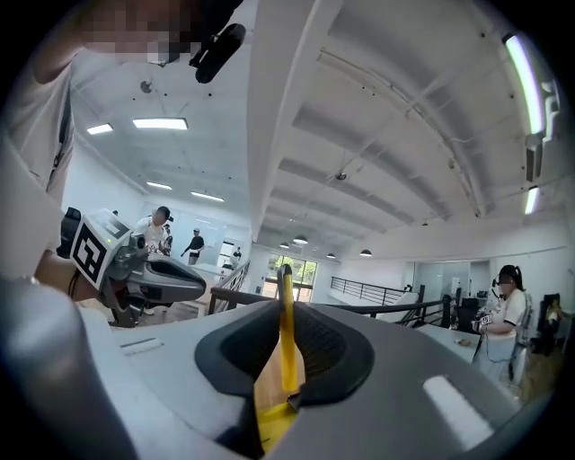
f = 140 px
distance camera to point (191, 240):
4.82 metres
point (382, 196) vs point (366, 234) nearer camera:
point (382, 196)
line length point (181, 149) to point (322, 178):
4.40 metres
point (181, 149) or point (394, 283) farther away:
point (394, 283)
depth at point (376, 144):
2.04 metres
